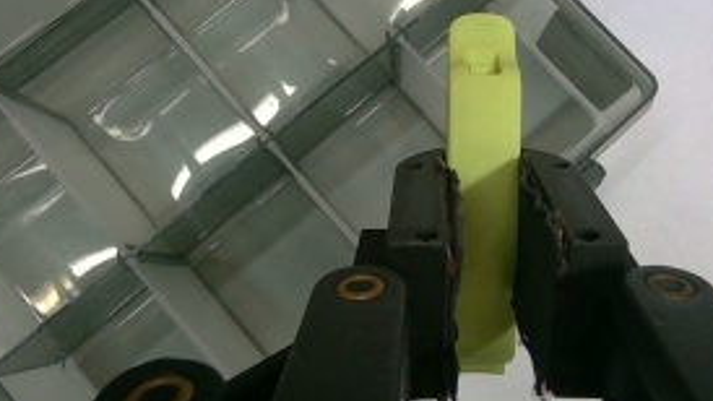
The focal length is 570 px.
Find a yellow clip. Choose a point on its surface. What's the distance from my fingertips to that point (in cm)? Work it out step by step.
Where the fingertips would meet: at (477, 217), depth ≈ 11.4 cm
Yellow clip: at (485, 76), depth ≈ 8.7 cm
Forward = object depth − fingertip depth = 8.7 − 11.4 = -2.7 cm
Right of the fingertips ≈ -0.1 cm
Down from the fingertips ≈ -2.3 cm
Total distance = √(forward² + right² + down²) = √((-2.7)² + (-0.1)² + (-2.3)²) = 3.5 cm
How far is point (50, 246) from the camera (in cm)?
18.8
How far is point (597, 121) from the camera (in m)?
0.203
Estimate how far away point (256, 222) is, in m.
0.192
